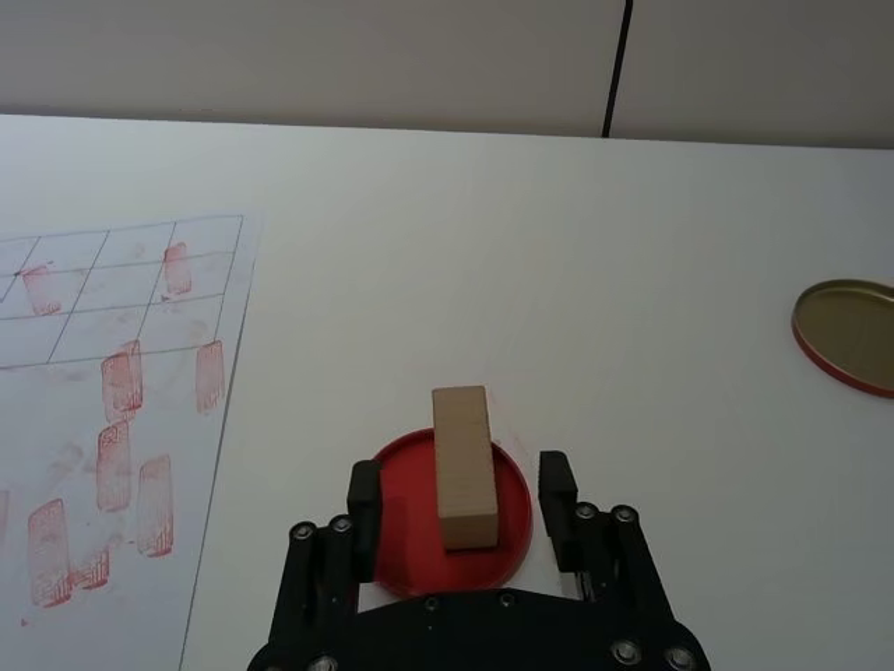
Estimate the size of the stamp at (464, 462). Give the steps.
True size: about 5.5 cm
Edge pixels: (460, 388), (470, 548)
Size in the image = sqrt((470 - 460)^2 + (548 - 388)^2) = 160 px
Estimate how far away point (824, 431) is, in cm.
22.1
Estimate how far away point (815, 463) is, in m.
0.213
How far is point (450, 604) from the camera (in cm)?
11.4
